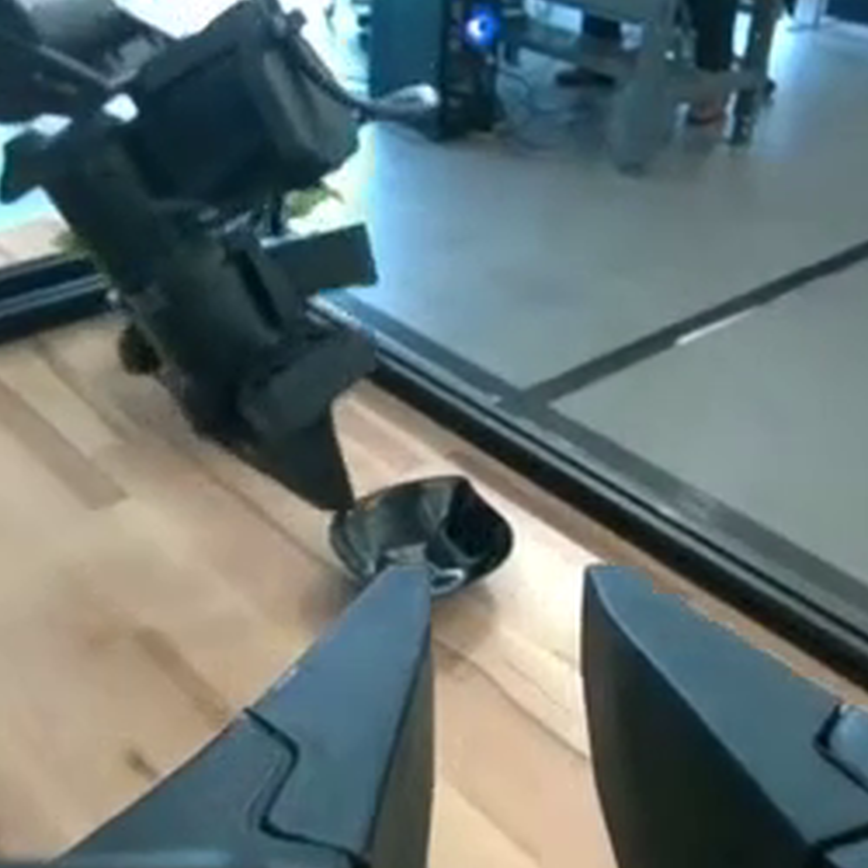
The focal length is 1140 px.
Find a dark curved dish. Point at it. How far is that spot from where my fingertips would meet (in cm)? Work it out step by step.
Where the fingertips would meet: at (537, 625), depth ≈ 10.9 cm
Dark curved dish: at (418, 526), depth ≈ 57.6 cm
Ahead = object depth - fingertip depth = 57.6 - 10.9 = 46.7 cm
Right of the fingertips ≈ -1.5 cm
Down from the fingertips ≈ 2.9 cm
Total distance = √(ahead² + right² + down²) = √(46.7² + (-1.5)² + 2.9²) = 46.8 cm
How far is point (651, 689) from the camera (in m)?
0.086
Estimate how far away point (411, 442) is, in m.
0.679
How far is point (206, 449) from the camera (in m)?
0.665
